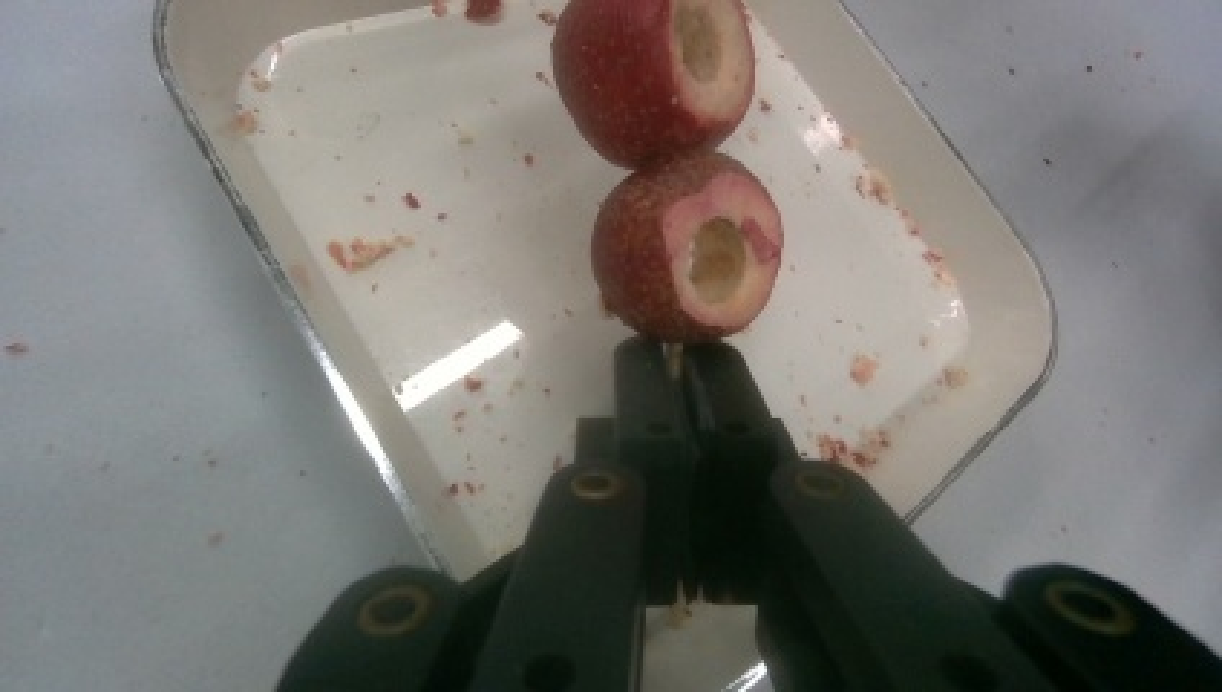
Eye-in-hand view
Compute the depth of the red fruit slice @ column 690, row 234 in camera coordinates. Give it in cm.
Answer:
7.2 cm
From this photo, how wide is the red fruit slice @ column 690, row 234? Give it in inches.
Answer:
0.9 in
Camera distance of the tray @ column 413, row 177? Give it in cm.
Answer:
12.0 cm
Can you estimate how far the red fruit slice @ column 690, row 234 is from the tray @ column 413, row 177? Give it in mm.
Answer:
70 mm
